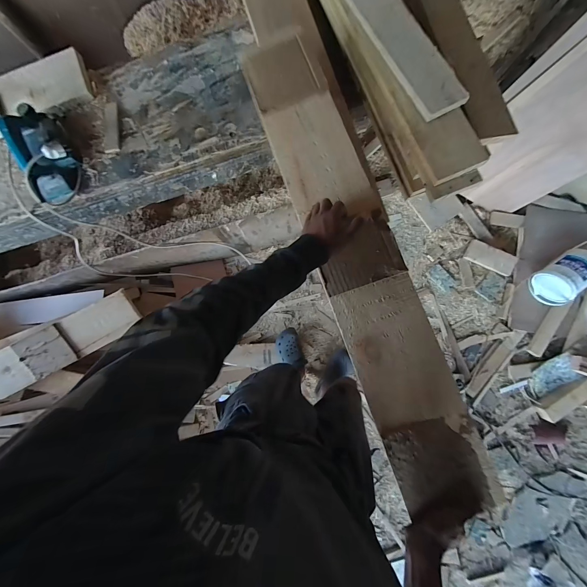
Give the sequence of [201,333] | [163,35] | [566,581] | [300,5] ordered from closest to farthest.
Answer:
1. [201,333]
2. [300,5]
3. [163,35]
4. [566,581]

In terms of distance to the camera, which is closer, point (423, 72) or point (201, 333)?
point (201, 333)

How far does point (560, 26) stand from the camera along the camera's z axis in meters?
1.08

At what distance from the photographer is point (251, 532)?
0.18 m

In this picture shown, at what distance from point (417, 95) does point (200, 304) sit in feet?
2.23

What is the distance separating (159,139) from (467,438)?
3.552 ft

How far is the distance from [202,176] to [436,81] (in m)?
0.68

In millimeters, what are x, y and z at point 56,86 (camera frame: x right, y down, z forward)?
(-739, -647, 842)

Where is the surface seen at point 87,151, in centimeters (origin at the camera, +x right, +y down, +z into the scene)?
(-63.9, -44.2, 83.5)

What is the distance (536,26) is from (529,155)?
0.47 m

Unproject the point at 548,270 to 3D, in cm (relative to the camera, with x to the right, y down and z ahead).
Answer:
(125.6, -11.3, 132.9)

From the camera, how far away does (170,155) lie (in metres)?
0.81

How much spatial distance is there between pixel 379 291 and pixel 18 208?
108.4 cm

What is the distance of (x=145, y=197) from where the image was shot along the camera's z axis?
88.1 cm

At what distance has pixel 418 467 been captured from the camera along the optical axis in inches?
19.14

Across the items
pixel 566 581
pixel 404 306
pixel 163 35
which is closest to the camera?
pixel 404 306

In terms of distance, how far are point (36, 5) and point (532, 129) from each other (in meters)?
1.99

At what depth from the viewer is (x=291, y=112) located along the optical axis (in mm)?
636

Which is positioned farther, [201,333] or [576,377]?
[576,377]

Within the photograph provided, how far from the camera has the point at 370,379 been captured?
52.6cm

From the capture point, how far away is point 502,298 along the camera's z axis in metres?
1.42

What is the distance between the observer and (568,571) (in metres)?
1.35

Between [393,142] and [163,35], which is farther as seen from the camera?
[163,35]
